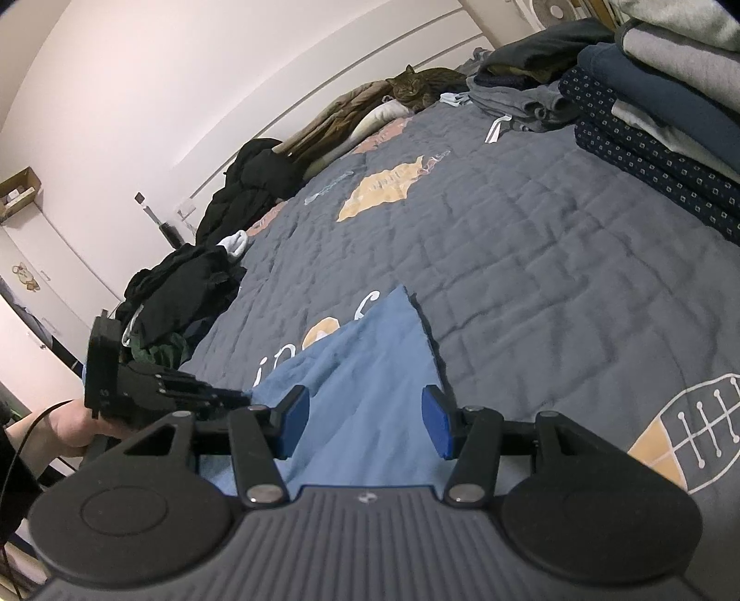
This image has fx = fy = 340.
* **the surface at x=413, y=170 depth (from camera):** 63.4 cm.
* **depth at the surface at x=193, y=108:** 137.3 cm.
* **farther from camera (the surface at x=579, y=223 vs the surface at x=229, y=386):** The surface at x=229, y=386.
* **the surface at x=193, y=108 to the surface at x=579, y=223 dist:** 182.3 cm.
* **depth diff the surface at x=264, y=188 - the surface at x=270, y=343:** 78.5 cm.
* **the surface at x=116, y=287 z distance from camera:** 201.1 cm.
